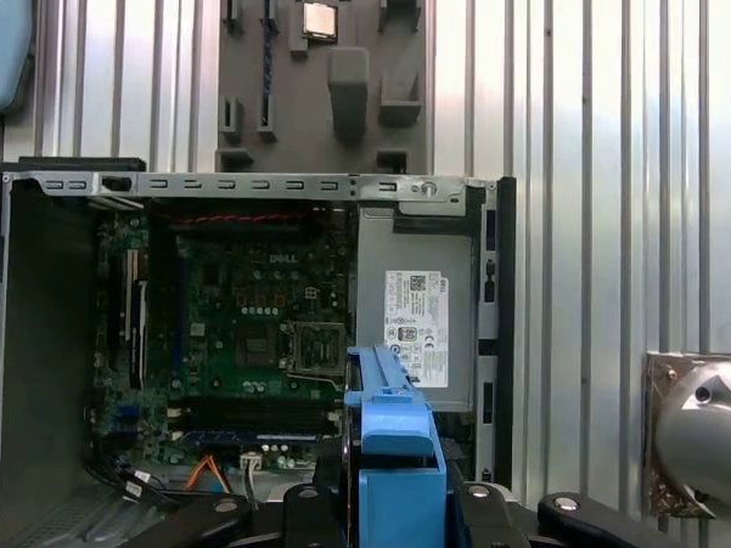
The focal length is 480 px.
**Tell me the distance from the camera to the surface at (294, 10). Use mm.**
473

**What depth would a depth sensor at the camera report for the surface at (325, 242) in mm?**
464

**Range to the surface at (79, 174) in mm?**
306

**How far back from the lens is the surface at (388, 21) in mm?**
482

**I'd like to know the distance between the surface at (251, 383) and the surface at (69, 20). Use mm.**
417

**What's the depth of the surface at (251, 383) in this frame in mm?**
458

**Not the pixel distance, the real one: how far is the surface at (388, 21) from the surface at (79, 174) in mm?**
332

**how far away is the surface at (69, 20) from the camera in this shot
Use mm.**
486

